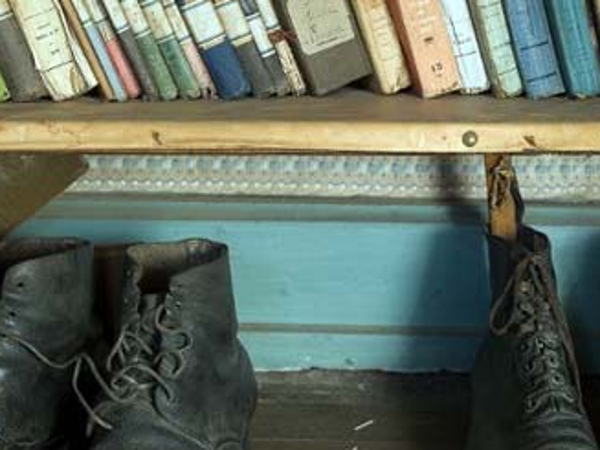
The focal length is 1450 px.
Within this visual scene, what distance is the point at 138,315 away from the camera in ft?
4.61

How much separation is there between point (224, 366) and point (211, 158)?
309 mm

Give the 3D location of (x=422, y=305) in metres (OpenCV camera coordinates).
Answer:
(0.14, 0.10, 1.71)

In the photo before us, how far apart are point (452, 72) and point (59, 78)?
355 millimetres

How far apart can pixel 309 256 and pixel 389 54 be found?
1.39ft

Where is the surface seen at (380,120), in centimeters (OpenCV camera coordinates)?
(7, -9, 122)

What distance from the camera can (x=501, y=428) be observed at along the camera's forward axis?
1.40 meters

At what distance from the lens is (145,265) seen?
1489mm

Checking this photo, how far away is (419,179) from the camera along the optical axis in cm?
167

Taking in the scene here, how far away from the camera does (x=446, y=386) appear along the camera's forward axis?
171 centimetres

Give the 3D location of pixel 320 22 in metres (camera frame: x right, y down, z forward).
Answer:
(0.02, -0.18, 1.31)

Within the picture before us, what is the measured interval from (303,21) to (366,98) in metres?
0.09

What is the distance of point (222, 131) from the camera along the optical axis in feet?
4.01

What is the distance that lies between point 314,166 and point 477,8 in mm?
423

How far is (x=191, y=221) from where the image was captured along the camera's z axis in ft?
5.58

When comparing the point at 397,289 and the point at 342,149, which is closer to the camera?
the point at 342,149

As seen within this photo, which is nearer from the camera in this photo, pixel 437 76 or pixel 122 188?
pixel 437 76

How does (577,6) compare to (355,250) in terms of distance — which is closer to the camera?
(577,6)

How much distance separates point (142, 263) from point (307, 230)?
266 millimetres

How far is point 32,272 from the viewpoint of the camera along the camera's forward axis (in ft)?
4.71

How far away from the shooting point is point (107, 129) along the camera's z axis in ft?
4.06
